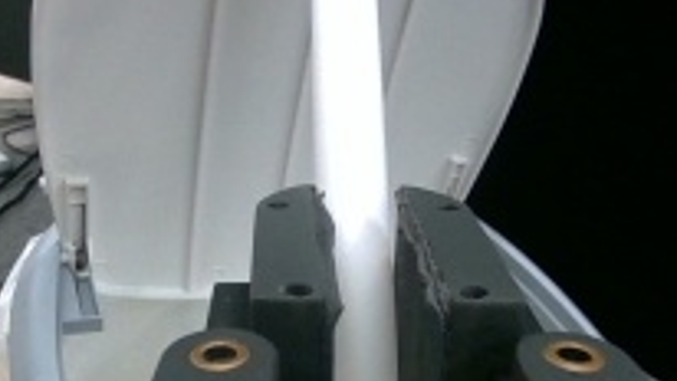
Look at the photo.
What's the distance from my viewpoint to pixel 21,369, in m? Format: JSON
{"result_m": 0.188}
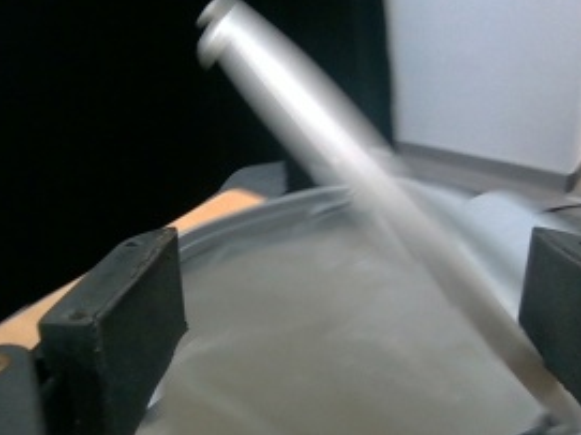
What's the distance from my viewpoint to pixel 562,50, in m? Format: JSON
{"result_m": 1.455}
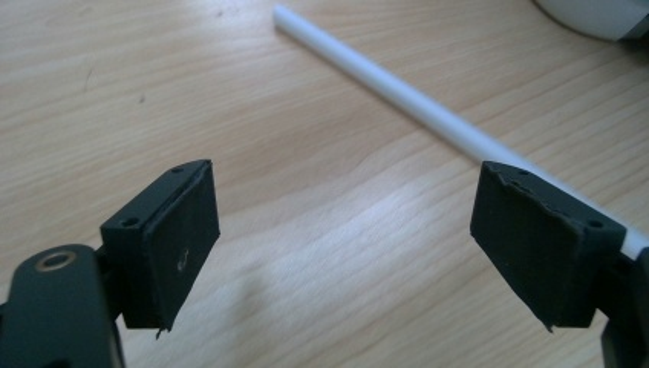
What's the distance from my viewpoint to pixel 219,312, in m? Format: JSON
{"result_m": 0.126}
